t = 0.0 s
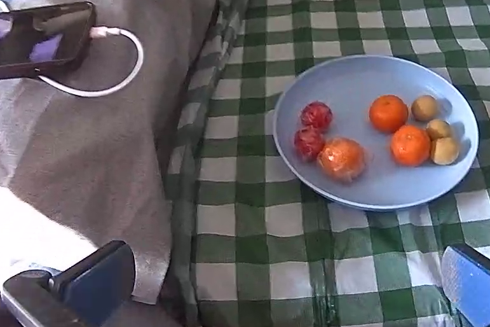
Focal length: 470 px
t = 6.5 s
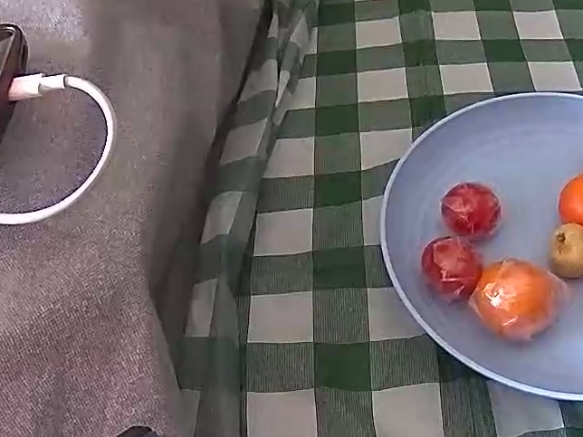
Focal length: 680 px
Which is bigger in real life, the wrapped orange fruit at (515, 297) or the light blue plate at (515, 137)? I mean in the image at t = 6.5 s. light blue plate
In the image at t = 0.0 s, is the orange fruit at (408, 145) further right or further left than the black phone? right
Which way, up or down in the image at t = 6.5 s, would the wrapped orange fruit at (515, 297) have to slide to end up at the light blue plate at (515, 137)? up
